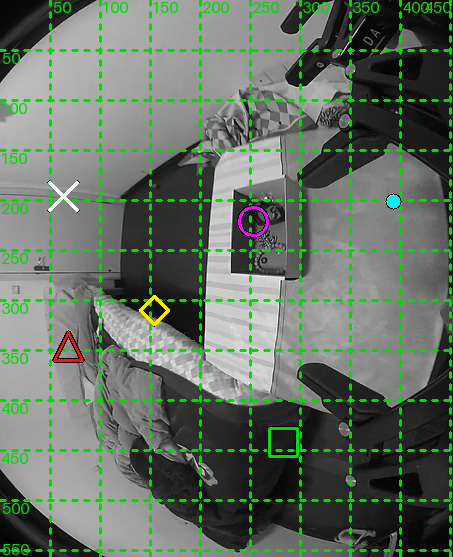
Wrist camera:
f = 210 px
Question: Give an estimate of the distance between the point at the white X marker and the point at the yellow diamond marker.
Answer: ~1609 mm.

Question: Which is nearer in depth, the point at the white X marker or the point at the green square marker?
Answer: The point at the green square marker.

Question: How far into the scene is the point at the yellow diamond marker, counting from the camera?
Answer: ~1664 mm.

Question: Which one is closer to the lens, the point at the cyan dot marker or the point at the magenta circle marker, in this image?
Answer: The point at the cyan dot marker.

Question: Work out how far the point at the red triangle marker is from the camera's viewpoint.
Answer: ~1616 mm.

